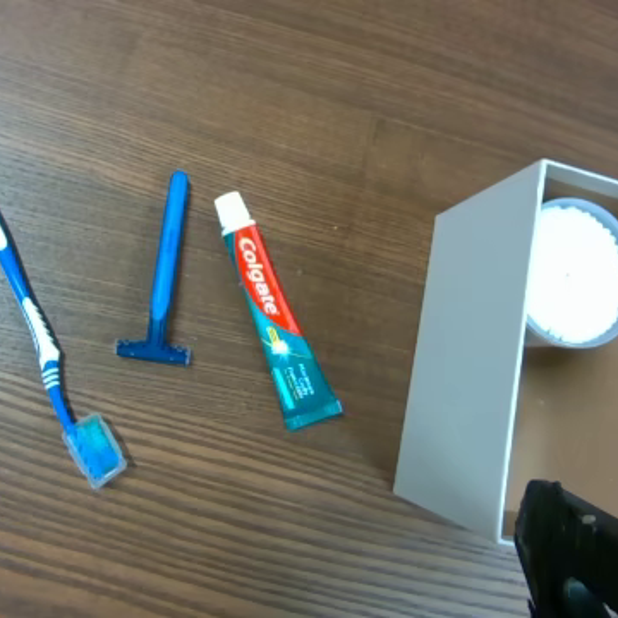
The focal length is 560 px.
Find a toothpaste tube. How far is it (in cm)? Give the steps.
Position in the image: (308, 400)
Edges: (236, 192), (315, 421)
Span in the image = √((315 − 236)² + (421 − 192)²) = 242 px
Actual span ≈ 14.3 cm
Distance from the camera = focal length × actual span ÷ span in the image = 560 × 14.3 ÷ 242 = 33.1 cm
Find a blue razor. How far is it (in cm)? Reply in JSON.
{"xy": [155, 351], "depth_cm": 31.8}
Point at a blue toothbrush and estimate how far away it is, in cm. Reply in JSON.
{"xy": [86, 435], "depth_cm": 30.3}
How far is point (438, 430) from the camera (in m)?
0.31
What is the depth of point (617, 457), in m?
0.38
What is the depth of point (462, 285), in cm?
31.8
